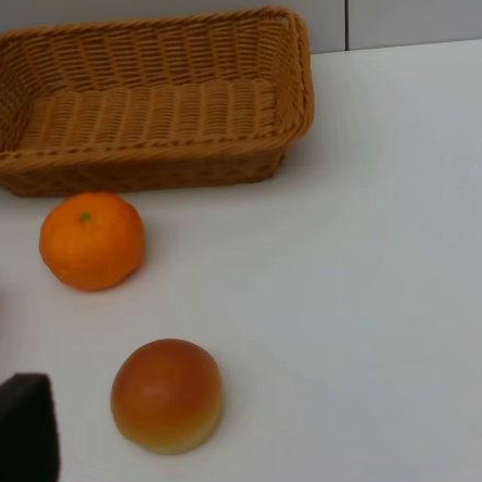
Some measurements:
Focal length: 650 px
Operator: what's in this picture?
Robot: an empty woven brown basket, an orange citrus fruit and a round, shiny bun-like object sit on a white surface, with part of a dark gripper at the edge.
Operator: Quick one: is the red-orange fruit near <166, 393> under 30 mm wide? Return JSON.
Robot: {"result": false}
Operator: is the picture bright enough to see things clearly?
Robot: yes, it's well lit
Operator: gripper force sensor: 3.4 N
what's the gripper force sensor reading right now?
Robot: the gripper force sensor reads 3.4 N.
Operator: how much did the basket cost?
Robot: can't tell from a photo
